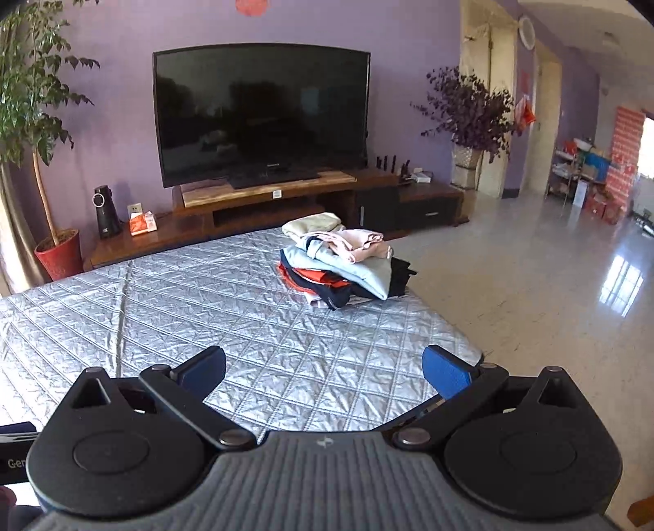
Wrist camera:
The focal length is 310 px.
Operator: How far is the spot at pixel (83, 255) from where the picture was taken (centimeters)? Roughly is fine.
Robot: 101
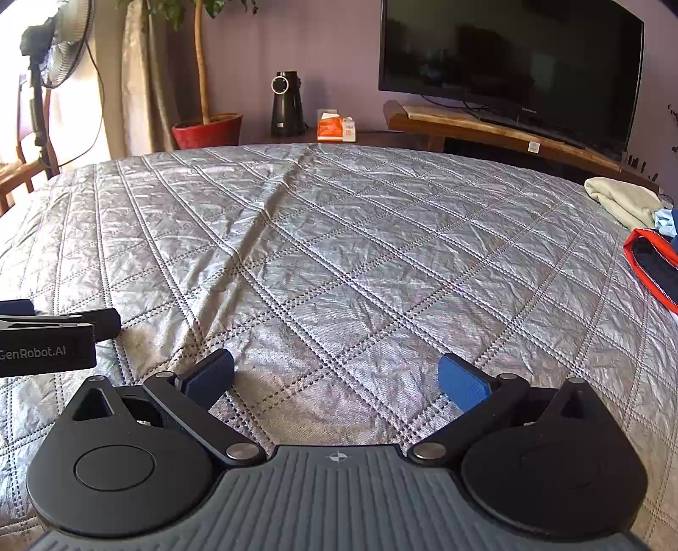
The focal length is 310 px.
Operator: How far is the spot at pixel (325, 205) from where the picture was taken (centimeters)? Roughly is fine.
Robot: 28
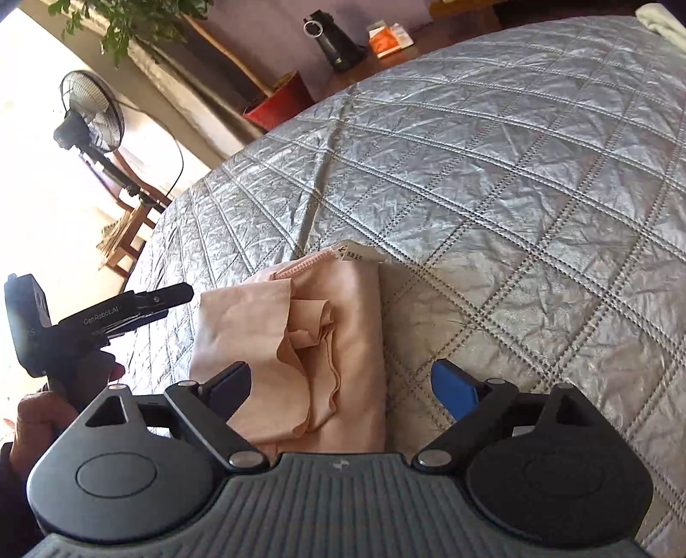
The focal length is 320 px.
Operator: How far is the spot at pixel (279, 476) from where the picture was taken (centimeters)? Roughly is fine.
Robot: 5
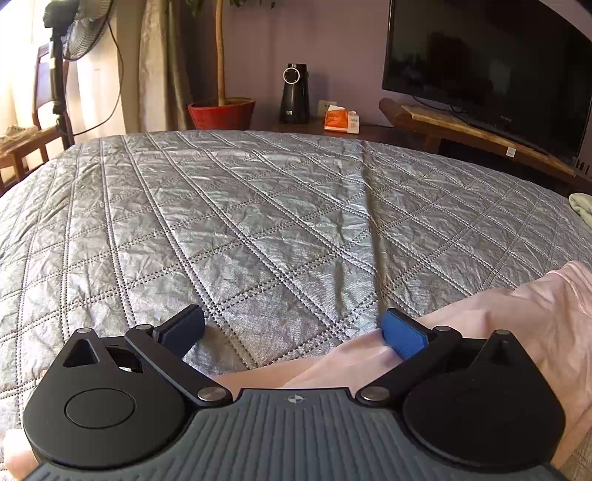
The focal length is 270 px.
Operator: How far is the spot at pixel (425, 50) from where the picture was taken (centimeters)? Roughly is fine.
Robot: 68
